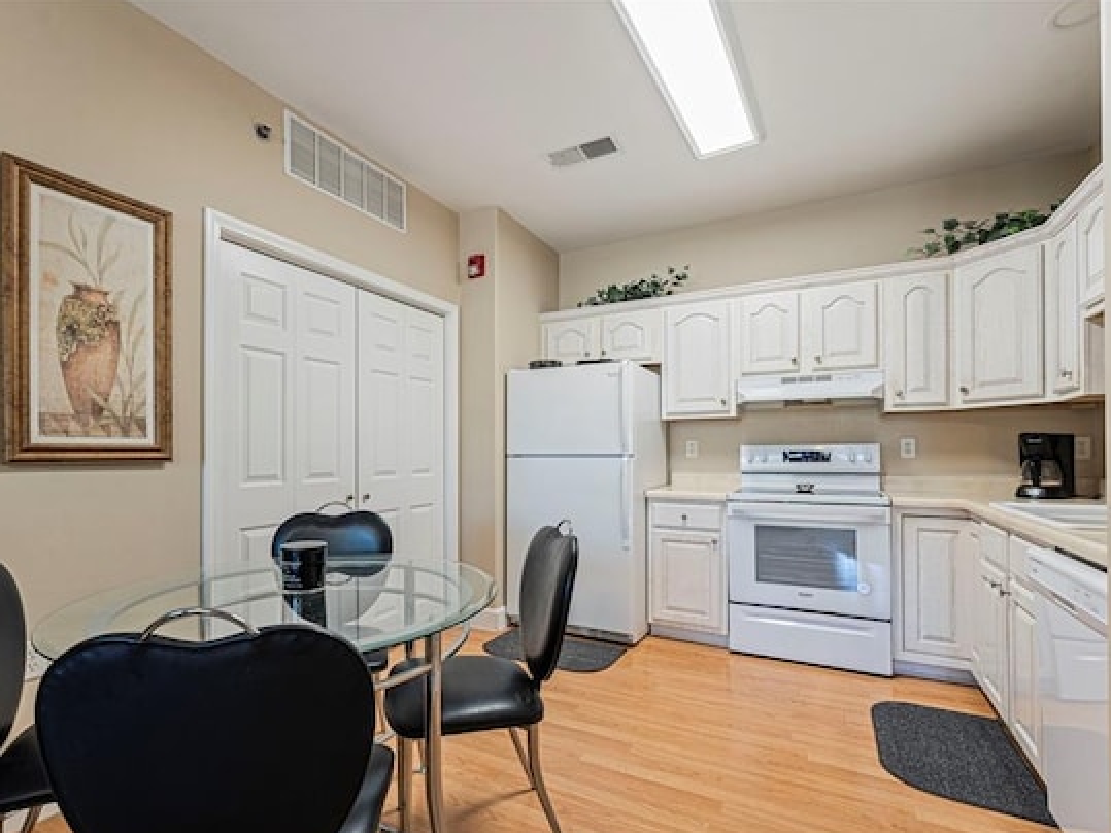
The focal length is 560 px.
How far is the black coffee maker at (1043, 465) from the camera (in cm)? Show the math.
Opposite edges: (1046, 432), (1046, 498)
Actual span ≈ 32.3 cm
Span in the image = 498 − 432 = 66 px
Depth = focal length × actual span / span in the image = 560 × 32.3 / 66 = 274.1 cm
